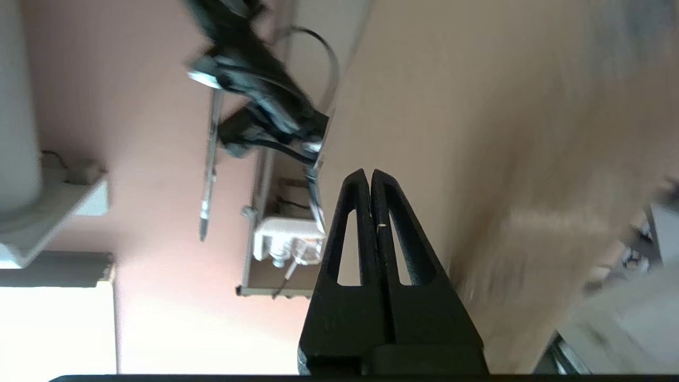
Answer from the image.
<question>How much further from the camera does the spot at pixel <304, 34> appear to be than the spot at pixel <645, 281>? A rough figure will do.</question>
<answer>0.53 meters</answer>
<question>Work out how far the spot at pixel <629, 288> is from the camera's viewpoint. A rough figure will do.</question>
<answer>0.40 meters</answer>
<question>What's the z-distance of the spot at pixel <307, 30> from the camera? A rough figure will do.</question>
<answer>0.94 meters</answer>
